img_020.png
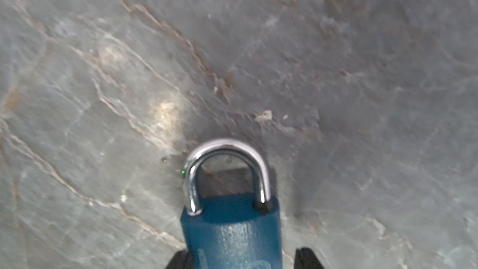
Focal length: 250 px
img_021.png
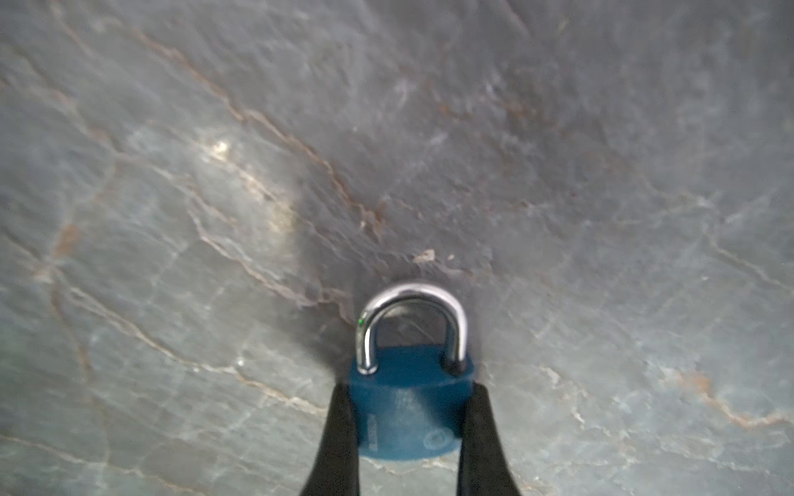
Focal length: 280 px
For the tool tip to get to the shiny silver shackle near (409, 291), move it 0cm to the right, 4cm up and 0cm forward.
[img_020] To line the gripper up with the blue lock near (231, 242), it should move 0cm to the left and 1cm up.
